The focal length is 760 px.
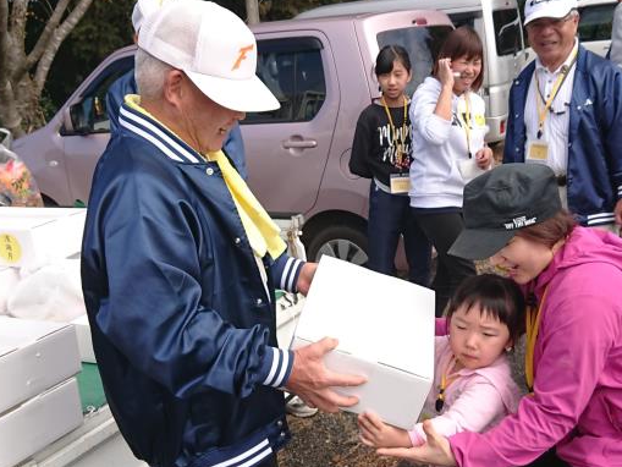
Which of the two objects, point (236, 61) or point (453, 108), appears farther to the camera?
point (453, 108)

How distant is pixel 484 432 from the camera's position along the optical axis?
6.39 ft

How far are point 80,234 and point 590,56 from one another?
94.5 inches

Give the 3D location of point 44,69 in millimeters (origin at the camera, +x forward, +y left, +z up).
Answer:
(6847, 2250, 1392)

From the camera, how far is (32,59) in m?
6.47

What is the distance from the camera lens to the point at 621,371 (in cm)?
177

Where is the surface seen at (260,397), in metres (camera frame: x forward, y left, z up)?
(1.84, 0.12, -0.40)

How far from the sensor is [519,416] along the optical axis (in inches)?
69.9

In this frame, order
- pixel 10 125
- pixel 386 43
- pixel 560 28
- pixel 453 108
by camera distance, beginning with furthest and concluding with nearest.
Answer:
1. pixel 10 125
2. pixel 386 43
3. pixel 453 108
4. pixel 560 28

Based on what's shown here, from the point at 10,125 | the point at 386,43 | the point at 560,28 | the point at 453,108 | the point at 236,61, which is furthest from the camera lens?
the point at 10,125

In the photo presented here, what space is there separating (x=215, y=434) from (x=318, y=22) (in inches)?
153

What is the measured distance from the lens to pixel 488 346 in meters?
1.98

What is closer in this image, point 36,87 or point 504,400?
point 504,400

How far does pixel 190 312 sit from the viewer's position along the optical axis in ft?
5.28

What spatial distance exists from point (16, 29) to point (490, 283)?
5.48 metres

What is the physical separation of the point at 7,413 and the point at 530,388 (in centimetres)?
142

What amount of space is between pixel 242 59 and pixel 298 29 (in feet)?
11.9

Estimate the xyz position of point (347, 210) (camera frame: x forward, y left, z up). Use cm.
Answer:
(504, -25, 15)

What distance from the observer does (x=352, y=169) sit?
4463 millimetres

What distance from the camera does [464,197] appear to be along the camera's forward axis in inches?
76.8

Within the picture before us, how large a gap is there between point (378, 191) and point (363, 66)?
0.99 m

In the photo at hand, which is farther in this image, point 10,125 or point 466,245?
point 10,125

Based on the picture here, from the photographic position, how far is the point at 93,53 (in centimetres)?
1129
